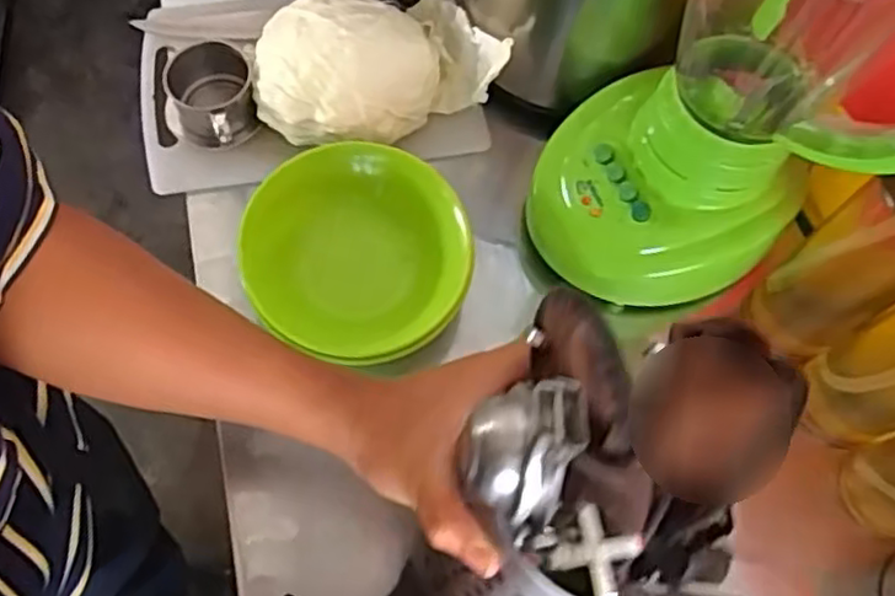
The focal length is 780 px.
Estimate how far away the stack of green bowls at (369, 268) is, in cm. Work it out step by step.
Endpoints: (236, 256), (475, 256)
Physical size ≈ 19.3 cm
Size in pixels = 475 − 236 = 239 px
Distance from the camera = focal length × physical size ÷ size in pixels = 780 × 19.3 ÷ 239 = 63.0 cm
